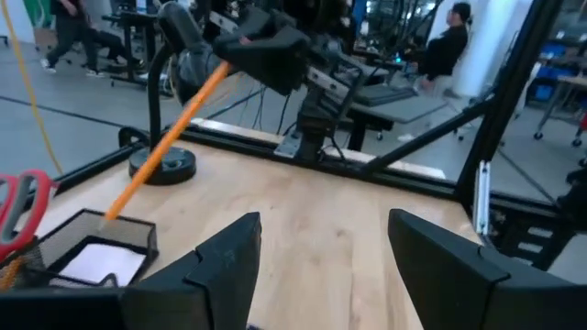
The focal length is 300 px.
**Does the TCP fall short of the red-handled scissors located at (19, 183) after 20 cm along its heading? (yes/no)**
No.

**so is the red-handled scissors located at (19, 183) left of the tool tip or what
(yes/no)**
Yes.

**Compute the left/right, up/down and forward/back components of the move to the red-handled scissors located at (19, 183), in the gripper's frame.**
Left by 26.2 cm, down by 4.9 cm, forward by 14.9 cm.

